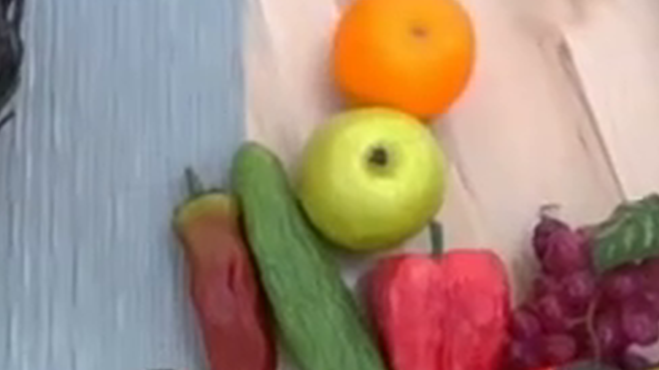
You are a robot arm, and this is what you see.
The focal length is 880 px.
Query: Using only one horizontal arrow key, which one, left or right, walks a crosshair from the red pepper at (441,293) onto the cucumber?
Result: left
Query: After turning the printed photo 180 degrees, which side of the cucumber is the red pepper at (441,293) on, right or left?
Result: left
